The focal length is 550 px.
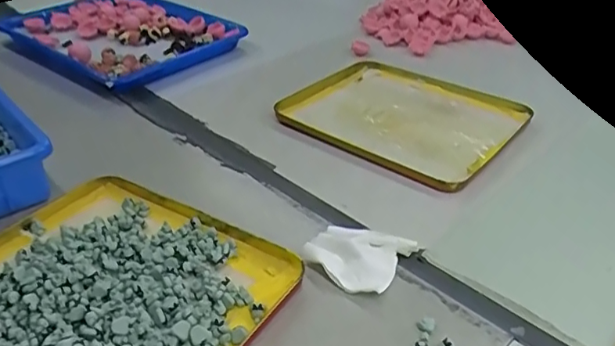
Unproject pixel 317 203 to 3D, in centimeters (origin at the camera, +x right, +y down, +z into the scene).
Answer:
(0.9, 2.8, 51.4)

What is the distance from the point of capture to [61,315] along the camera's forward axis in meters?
0.387

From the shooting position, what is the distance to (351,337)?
38.3 centimetres

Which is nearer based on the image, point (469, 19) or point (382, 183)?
point (382, 183)

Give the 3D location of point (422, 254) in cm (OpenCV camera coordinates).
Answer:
(9.5, 6.8, 45.2)

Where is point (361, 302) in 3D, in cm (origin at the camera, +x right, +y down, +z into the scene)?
(4.0, 9.7, 40.9)

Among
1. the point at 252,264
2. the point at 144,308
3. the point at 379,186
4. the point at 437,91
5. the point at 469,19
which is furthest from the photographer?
the point at 469,19

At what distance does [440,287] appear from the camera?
1.378ft

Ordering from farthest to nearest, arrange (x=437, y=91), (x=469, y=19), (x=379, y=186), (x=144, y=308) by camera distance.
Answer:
(x=469, y=19)
(x=437, y=91)
(x=379, y=186)
(x=144, y=308)

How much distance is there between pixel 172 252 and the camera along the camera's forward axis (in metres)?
0.439

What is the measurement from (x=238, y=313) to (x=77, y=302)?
0.377 ft

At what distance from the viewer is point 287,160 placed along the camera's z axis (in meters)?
0.570

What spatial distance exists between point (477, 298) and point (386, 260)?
7.5cm

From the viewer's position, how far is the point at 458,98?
2.184 ft

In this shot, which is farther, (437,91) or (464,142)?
(437,91)

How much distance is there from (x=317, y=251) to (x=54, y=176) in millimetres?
543

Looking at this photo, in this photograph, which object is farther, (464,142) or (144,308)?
(464,142)

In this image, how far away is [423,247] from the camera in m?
0.455

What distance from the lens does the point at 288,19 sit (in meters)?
1.233

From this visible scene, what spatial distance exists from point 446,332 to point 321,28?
1.013 metres

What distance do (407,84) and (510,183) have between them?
0.210 m

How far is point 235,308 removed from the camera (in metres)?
0.398

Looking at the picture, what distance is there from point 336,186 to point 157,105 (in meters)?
0.316
